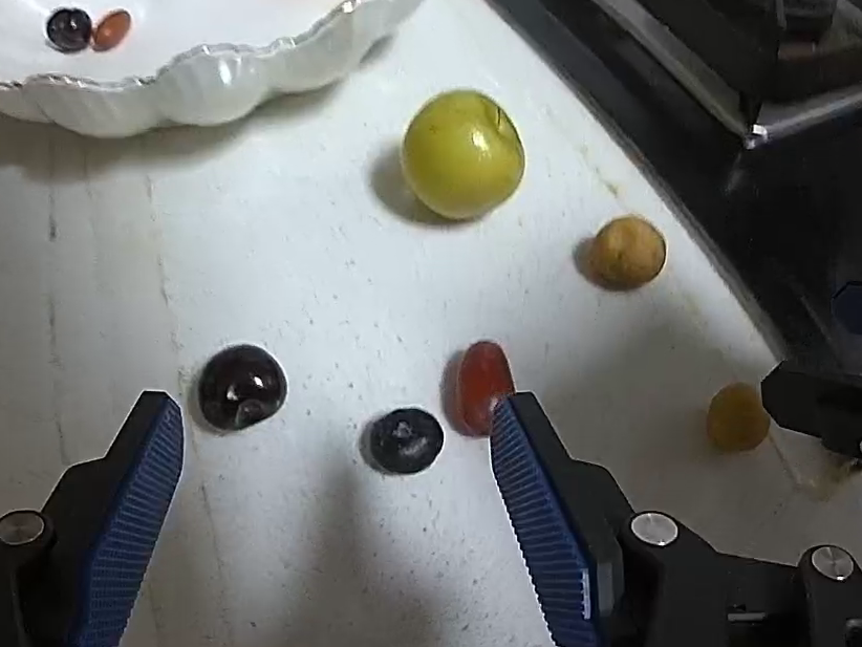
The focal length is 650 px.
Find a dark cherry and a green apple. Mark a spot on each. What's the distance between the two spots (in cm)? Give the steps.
Dark cherry: at (241, 388), depth ≈ 19.7 cm
Green apple: at (462, 153), depth ≈ 22.5 cm
Offset in the image plane ≈ 10.7 cm
Depth offset = 22.5 - 19.7 = 2.8 cm
Total distance = √(offset in the image plane² + depth offset²) = √(10.7² + 2.8²) = 11.1 cm
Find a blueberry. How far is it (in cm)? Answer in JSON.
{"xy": [406, 441], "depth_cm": 18.8}
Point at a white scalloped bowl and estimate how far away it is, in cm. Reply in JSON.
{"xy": [229, 71], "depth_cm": 23.6}
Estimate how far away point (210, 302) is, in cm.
24.3
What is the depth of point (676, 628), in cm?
5.6
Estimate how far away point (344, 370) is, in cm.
22.0
